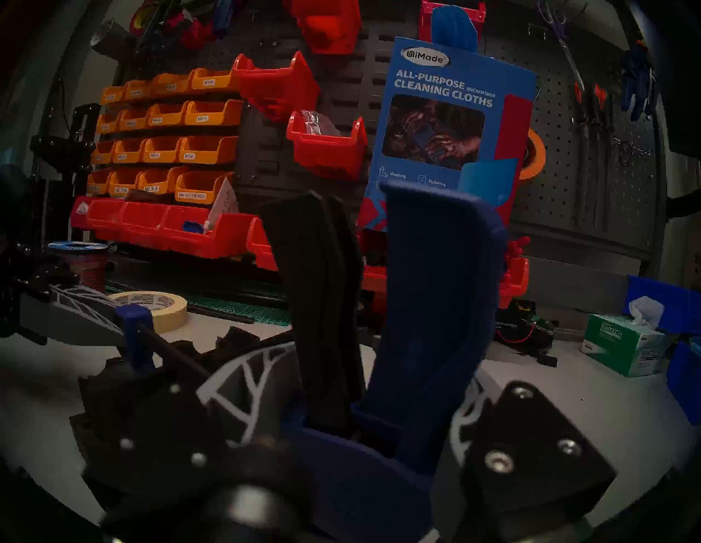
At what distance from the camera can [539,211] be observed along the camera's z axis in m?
0.477

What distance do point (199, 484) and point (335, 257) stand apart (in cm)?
6.0

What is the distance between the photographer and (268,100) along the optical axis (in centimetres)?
40.3

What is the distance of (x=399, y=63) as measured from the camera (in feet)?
0.936

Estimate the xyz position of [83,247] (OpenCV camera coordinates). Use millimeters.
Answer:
(-366, -30, 310)

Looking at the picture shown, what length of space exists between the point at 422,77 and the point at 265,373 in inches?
13.65

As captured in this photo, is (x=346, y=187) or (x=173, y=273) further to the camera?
(x=173, y=273)

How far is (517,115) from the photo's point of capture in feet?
0.917

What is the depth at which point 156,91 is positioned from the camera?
0.485 meters

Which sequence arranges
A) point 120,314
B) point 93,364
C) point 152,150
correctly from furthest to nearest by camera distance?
point 152,150 → point 93,364 → point 120,314

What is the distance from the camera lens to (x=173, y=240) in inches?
15.55

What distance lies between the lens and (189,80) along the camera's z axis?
1.536ft

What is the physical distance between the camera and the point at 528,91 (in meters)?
0.272

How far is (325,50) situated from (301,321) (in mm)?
595

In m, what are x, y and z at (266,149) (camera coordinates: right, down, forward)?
(-0.167, -0.251, 0.541)

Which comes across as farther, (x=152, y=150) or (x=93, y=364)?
(x=152, y=150)

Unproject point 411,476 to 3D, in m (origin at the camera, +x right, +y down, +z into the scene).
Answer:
(0.021, 0.066, 0.077)

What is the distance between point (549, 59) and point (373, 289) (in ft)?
2.002

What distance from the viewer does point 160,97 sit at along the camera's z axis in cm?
49.8

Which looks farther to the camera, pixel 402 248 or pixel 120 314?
pixel 120 314

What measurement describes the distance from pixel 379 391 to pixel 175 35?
2.243 ft

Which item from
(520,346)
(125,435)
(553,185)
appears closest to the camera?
(125,435)

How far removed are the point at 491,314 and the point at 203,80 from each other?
639 mm
